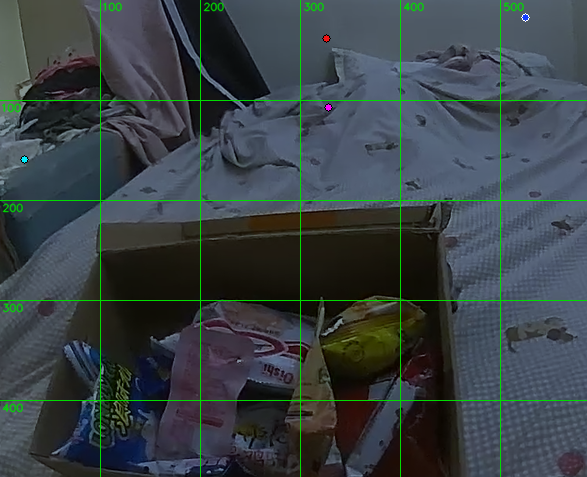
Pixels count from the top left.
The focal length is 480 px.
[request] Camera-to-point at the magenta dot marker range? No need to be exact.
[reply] 1.3 m
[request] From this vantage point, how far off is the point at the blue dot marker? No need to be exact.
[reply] 1.5 m
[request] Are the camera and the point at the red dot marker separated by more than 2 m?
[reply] no
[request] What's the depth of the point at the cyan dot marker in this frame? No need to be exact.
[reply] 0.9 m
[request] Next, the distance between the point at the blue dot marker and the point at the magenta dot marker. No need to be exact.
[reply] 0.9 m
